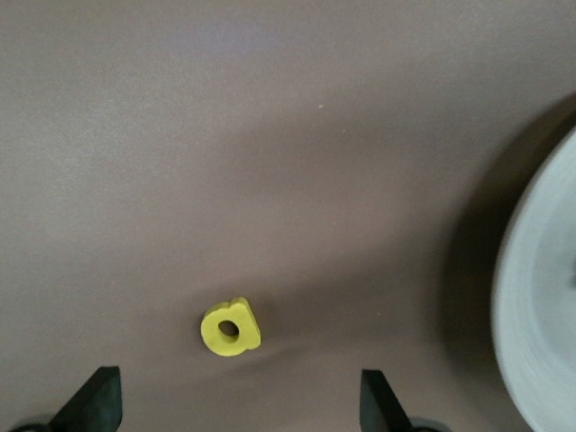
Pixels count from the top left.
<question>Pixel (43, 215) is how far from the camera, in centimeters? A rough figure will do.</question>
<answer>18 centimeters</answer>
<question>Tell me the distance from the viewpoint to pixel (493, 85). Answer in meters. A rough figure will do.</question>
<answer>0.17 meters</answer>
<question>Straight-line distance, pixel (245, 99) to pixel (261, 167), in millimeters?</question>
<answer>29 millimeters</answer>
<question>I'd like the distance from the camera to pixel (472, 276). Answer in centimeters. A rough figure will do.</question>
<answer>19 centimeters</answer>
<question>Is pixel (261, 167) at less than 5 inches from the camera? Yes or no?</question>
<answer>no</answer>
